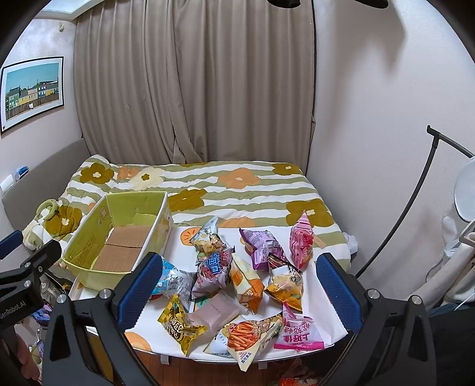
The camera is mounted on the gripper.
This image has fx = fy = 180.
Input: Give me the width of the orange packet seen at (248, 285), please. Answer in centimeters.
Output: about 5.2 centimeters
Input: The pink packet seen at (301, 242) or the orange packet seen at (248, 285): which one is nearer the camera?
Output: the orange packet
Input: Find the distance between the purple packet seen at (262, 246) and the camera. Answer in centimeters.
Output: about 41.3 centimeters
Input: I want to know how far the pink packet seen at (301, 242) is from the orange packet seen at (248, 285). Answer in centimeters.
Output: about 17.0 centimeters
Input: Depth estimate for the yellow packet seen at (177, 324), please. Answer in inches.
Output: about 10.7 inches
